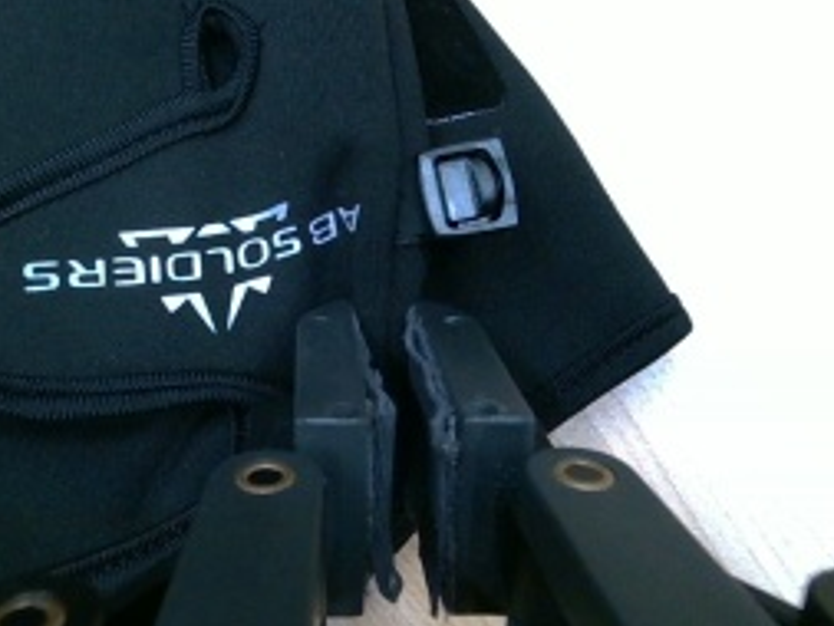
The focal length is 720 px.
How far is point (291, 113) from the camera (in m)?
0.095
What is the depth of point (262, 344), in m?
0.093
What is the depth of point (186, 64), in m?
0.095
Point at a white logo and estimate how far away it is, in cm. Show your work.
Location: (186, 255)
Endpoints: (189, 229), (206, 323)
Size in the image = sqrt((206 - 189)^2 + (323 - 229)^2) = 96 px
True size ≈ 1.2 cm
Depth = focal length * true size / size in the image = 720 * 1.2 / 96 = 9.0 cm
